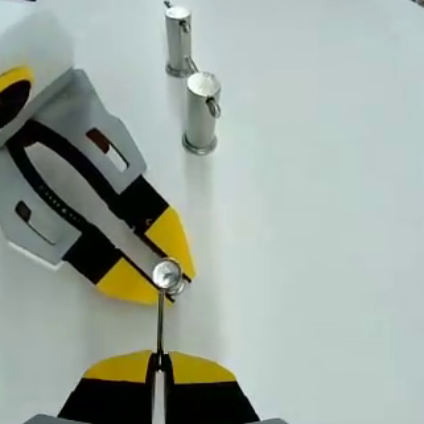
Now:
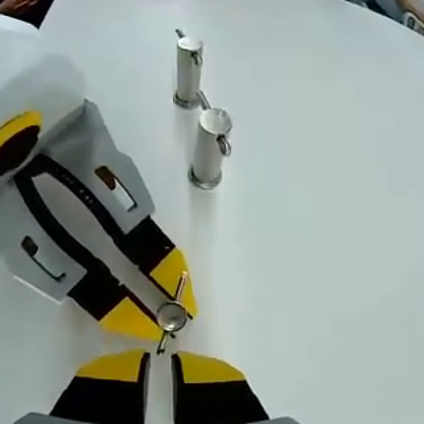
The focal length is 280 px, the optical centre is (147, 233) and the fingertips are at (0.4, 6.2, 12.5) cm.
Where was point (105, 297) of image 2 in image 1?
[100, 260]
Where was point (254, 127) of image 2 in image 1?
[248, 93]
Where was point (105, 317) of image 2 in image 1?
[101, 280]
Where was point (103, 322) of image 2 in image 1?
[100, 286]
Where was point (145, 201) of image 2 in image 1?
[137, 160]
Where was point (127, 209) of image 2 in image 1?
[120, 171]
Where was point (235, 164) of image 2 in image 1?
[230, 131]
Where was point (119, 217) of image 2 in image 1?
[112, 178]
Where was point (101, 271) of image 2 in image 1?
[95, 234]
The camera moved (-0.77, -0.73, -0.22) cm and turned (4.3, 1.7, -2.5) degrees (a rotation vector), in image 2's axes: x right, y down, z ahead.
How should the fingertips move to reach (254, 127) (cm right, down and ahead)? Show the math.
Same point in image 1: (248, 93)
Lens distortion: too large to triangulate
Depth by eye ≈ 21.7 cm
Right of the camera ≈ 9.2 cm
Down from the camera ≈ -9.1 cm
From the fingertips = (right, down, depth) − fingertips = (9.2, -9.1, 21.7) − (0.4, 6.2, 12.5) = (8.8, -15.3, 9.2) cm
Is that point where the fingertips would close? no
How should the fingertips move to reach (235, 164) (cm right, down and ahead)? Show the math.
Same point in image 1: (230, 131)
Lens distortion: too large to triangulate
Depth by eye ≈ 20.7 cm
Right of the camera ≈ 6.9 cm
Down from the camera ≈ -5.4 cm
From the fingertips = (right, down, depth) − fingertips = (6.9, -5.4, 20.7) − (0.4, 6.2, 12.5) = (6.5, -11.6, 8.2) cm
Is that point where the fingertips would close? no
